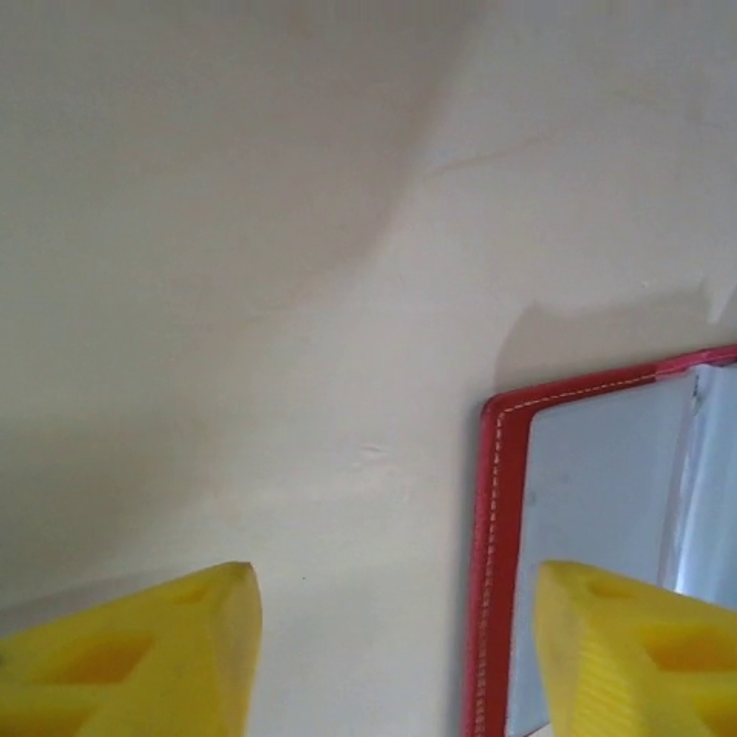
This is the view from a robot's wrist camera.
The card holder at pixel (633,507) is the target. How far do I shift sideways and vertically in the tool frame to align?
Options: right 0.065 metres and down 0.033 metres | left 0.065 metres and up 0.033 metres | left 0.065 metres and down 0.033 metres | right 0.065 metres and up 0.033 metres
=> right 0.065 metres and down 0.033 metres
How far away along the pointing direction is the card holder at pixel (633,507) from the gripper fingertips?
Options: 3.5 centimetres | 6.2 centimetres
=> 6.2 centimetres
